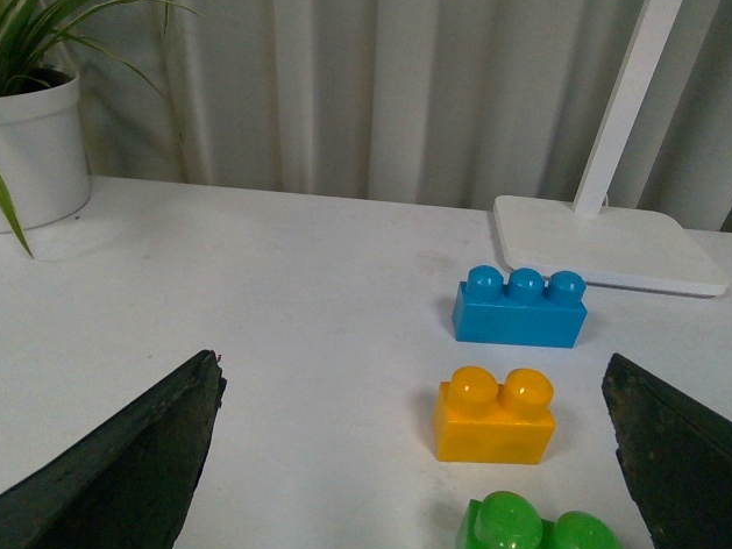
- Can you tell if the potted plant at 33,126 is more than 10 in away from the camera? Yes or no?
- yes
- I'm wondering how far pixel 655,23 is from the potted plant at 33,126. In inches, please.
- 23.4 in
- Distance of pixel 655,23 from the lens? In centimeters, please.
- 44.2 cm
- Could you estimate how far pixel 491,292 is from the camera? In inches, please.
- 14.0 in
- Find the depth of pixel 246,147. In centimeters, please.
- 65.7 cm
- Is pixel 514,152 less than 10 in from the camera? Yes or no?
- no
